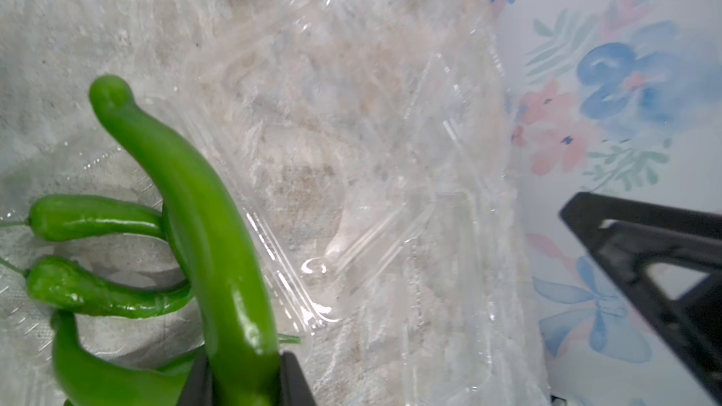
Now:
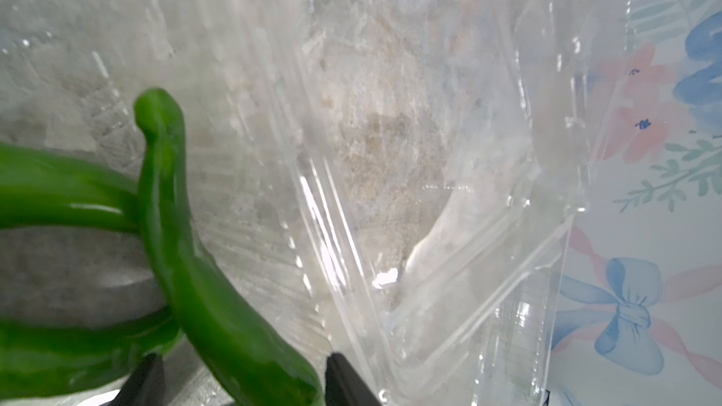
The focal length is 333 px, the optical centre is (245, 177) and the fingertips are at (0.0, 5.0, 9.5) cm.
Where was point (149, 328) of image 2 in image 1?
[174, 290]
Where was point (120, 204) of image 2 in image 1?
[155, 226]
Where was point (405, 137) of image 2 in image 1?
[334, 175]
